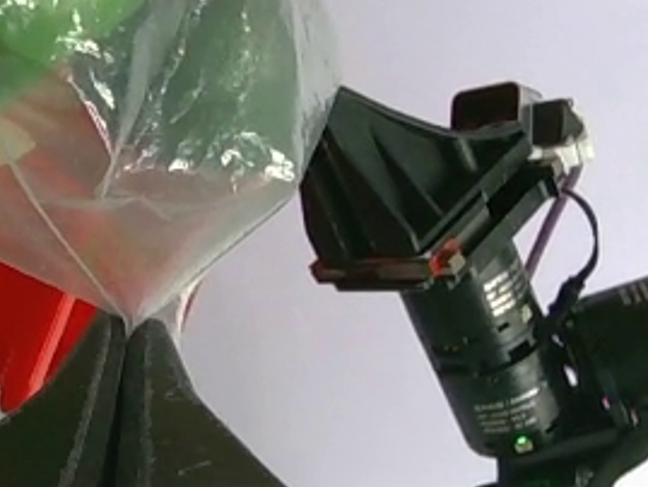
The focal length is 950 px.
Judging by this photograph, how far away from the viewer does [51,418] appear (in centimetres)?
9.6

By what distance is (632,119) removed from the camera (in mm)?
952

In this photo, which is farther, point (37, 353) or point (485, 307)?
point (485, 307)

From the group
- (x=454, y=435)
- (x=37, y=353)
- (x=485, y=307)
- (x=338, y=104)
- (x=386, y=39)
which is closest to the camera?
(x=37, y=353)

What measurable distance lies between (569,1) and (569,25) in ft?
0.086

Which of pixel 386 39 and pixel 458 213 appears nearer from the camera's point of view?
pixel 458 213

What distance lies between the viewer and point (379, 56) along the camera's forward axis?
0.962 metres

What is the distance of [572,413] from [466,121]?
15.4 centimetres

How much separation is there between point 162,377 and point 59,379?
0.012 metres

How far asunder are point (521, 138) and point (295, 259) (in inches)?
19.05

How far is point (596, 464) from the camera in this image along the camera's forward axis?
17.72 inches

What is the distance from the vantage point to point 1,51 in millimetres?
129

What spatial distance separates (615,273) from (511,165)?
516mm

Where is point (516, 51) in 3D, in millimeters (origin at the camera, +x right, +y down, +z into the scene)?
(186, -189, 966)

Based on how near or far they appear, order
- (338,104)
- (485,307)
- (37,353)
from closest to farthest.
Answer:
(37,353)
(338,104)
(485,307)

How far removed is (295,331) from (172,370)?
2.557 ft

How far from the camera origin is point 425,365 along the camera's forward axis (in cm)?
88.9

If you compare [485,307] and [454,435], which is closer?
[485,307]

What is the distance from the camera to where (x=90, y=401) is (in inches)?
4.04

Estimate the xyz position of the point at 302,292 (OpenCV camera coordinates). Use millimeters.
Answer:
(-22, 46, 901)

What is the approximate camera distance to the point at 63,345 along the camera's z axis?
363 mm

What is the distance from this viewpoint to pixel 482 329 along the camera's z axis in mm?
426

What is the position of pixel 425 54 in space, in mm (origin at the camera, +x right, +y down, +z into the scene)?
(98, -189, 963)
